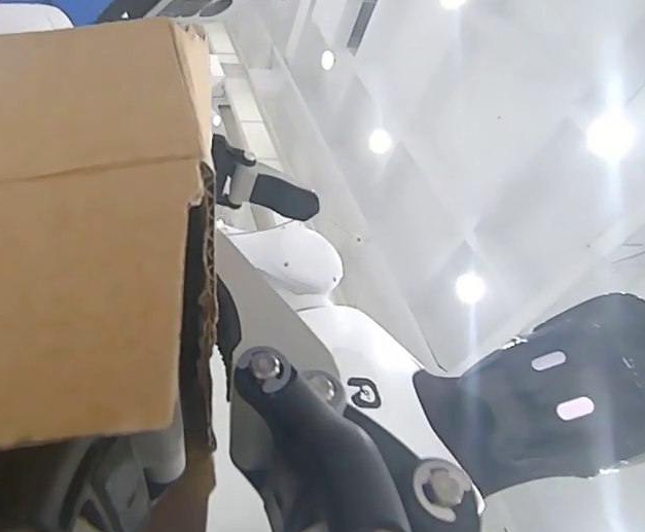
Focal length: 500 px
What's the range from the camera to the spot at [424, 7] (centimeters)? Number only. 484
What's the range from the camera to the spot at [469, 50] (centimeters)? Number only. 463
What's the range from the camera to the spot at [380, 56] (centimeters)? Number only. 532
What's the range from the camera to the spot at [445, 7] (centimeters)? Number only. 467
What's the range from the camera to the spot at [273, 176] (centimeters)? Number only. 28
What's the range from the camera to the spot at [344, 129] (centimeters)? Number only. 581
